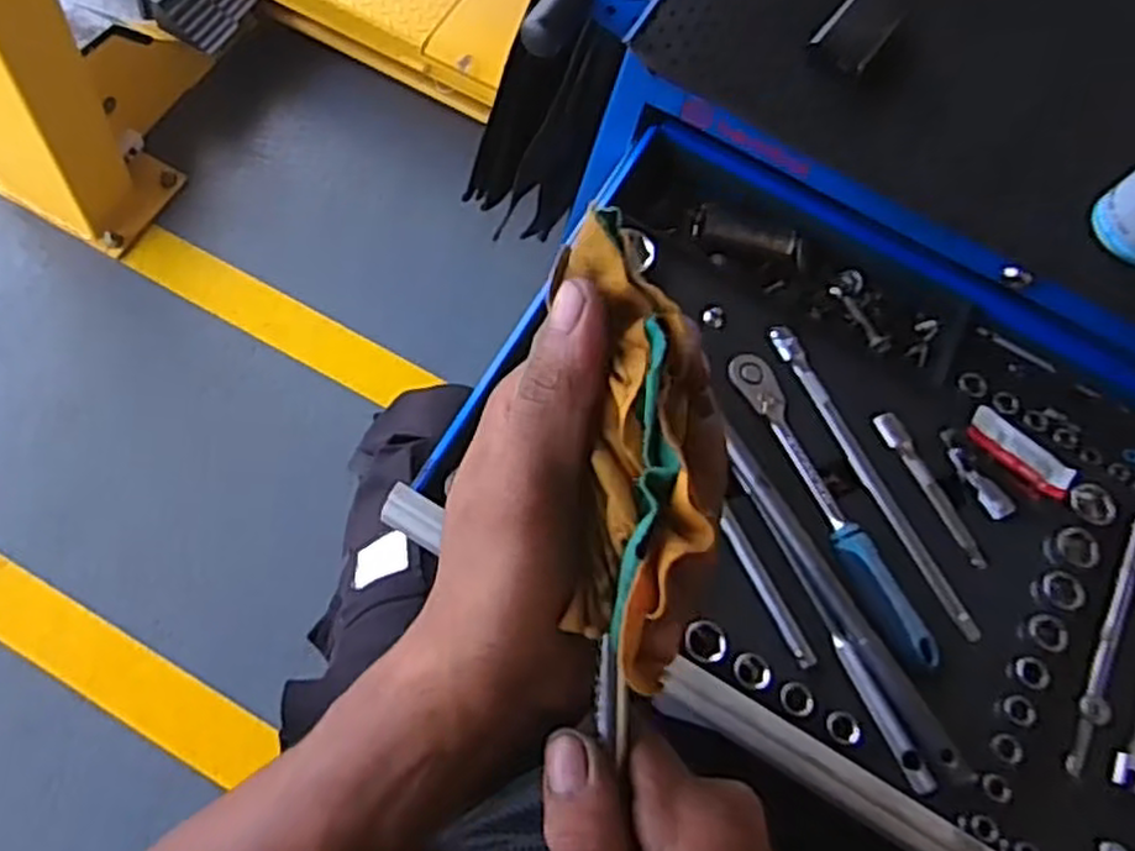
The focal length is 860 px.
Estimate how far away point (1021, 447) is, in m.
0.625
